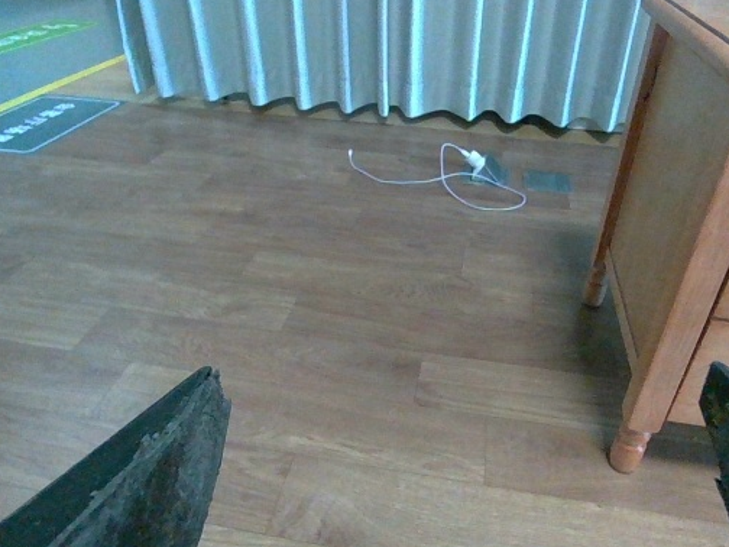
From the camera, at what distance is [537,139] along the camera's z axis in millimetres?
1683

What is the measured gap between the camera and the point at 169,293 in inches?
41.35

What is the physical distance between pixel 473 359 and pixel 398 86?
42.89 inches

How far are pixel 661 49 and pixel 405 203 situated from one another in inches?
27.61

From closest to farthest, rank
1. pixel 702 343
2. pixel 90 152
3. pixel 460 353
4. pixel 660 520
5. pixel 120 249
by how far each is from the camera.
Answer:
pixel 702 343
pixel 660 520
pixel 460 353
pixel 120 249
pixel 90 152

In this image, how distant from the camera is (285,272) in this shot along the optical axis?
3.613 feet

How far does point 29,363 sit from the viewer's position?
90.6 centimetres

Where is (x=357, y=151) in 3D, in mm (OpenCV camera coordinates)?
(-16, -335, 1588)

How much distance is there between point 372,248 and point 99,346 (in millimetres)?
525

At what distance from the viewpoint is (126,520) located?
7.4cm

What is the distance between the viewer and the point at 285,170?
148.3cm

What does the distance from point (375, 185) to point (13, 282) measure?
2.544ft

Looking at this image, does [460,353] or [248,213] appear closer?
[460,353]

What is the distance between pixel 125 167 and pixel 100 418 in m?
0.852

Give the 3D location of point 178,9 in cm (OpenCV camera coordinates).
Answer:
(-54.9, -78.4, 174.2)

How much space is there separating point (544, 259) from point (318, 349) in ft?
1.668

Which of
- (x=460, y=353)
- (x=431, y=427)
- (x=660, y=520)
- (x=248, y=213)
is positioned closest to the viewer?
(x=660, y=520)

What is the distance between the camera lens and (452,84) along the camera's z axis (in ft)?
5.680

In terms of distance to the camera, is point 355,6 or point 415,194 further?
point 355,6

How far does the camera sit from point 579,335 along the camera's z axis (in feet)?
3.132

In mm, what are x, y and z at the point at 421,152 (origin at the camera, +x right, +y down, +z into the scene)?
(159, -333, 1586)

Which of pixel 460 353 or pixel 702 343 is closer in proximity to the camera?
pixel 702 343

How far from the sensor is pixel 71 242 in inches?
46.79
